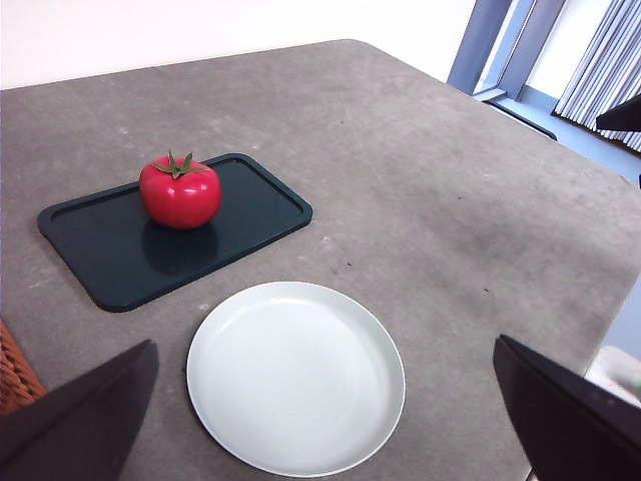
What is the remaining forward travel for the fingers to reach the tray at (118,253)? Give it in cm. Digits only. 32
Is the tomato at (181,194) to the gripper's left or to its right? left
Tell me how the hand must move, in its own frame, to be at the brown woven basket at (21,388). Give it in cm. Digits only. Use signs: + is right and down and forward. (-19, 11, 13)
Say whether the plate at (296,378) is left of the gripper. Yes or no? yes
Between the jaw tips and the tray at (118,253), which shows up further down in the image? the jaw tips
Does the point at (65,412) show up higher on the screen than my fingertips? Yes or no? no
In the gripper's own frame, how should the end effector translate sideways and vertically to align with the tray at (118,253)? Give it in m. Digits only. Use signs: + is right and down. (-0.21, 0.10)
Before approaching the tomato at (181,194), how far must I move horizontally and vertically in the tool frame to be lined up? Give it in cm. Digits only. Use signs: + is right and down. (-15, 5)
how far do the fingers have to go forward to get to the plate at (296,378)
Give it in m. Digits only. 0.23
